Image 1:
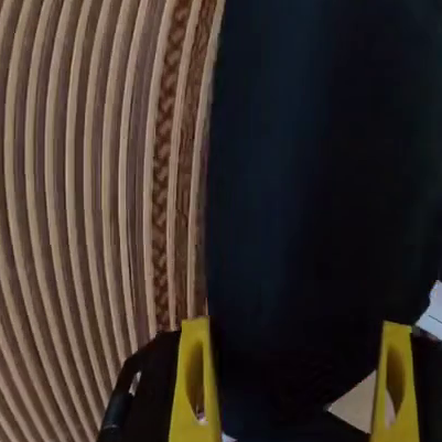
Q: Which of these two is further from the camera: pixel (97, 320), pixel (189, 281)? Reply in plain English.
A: My answer is pixel (189, 281).
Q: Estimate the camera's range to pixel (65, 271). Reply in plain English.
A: 144 millimetres or so.
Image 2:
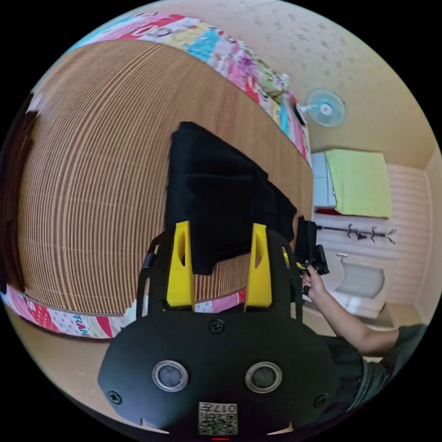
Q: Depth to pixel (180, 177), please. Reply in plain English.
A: Approximately 229 millimetres.
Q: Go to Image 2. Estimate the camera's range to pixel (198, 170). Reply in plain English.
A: I'd estimate 245 millimetres.
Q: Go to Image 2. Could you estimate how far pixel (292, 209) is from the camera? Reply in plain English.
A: Estimated at 568 millimetres.
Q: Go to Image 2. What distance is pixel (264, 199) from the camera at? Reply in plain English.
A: 410 millimetres, roughly.
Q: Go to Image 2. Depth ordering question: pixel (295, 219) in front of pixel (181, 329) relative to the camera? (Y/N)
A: N
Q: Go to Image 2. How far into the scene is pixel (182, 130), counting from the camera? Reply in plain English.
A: Close to 224 millimetres.
